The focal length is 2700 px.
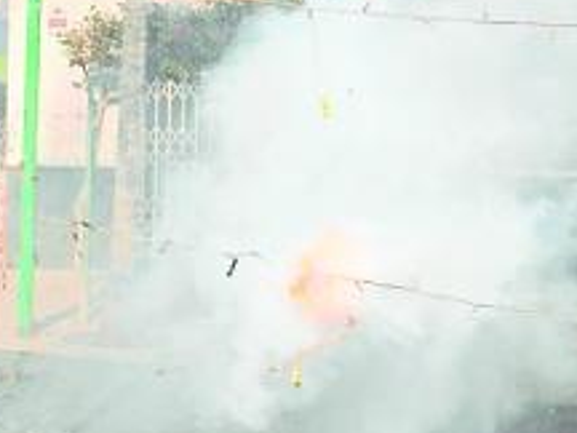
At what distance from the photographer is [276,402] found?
65.9ft

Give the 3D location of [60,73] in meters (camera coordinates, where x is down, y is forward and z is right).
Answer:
(-1.62, 30.55, -2.58)

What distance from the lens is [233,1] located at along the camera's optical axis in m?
26.2

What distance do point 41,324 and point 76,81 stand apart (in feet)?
18.3

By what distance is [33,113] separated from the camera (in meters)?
24.6

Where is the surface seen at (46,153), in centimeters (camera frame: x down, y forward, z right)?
(-70, 3010, -270)

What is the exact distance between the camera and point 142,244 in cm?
2515

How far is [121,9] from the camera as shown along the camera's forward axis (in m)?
28.7

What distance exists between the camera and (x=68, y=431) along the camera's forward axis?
19.8 m

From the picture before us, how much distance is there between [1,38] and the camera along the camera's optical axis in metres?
48.9

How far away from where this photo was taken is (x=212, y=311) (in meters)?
21.6

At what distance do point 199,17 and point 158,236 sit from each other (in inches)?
134

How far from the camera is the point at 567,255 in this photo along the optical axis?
73.2 feet

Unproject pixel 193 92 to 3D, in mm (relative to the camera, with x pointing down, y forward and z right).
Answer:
(-1198, 26088, -914)
